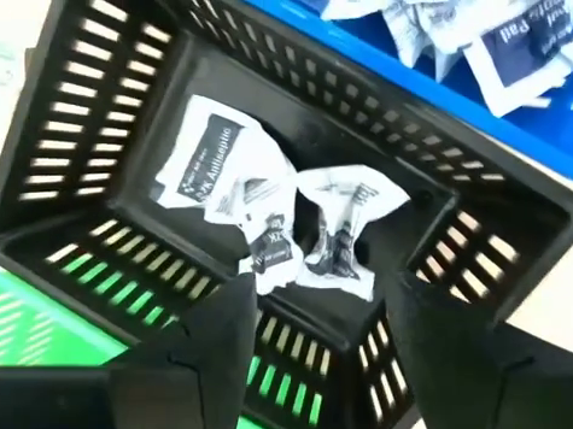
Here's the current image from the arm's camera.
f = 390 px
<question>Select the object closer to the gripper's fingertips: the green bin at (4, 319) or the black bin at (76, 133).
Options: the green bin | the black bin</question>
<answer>the black bin</answer>
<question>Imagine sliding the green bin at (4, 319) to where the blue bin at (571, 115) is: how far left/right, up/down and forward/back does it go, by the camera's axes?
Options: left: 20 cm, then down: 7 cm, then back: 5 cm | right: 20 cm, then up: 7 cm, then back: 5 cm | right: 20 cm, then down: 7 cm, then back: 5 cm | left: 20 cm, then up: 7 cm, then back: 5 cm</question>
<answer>right: 20 cm, then up: 7 cm, then back: 5 cm</answer>
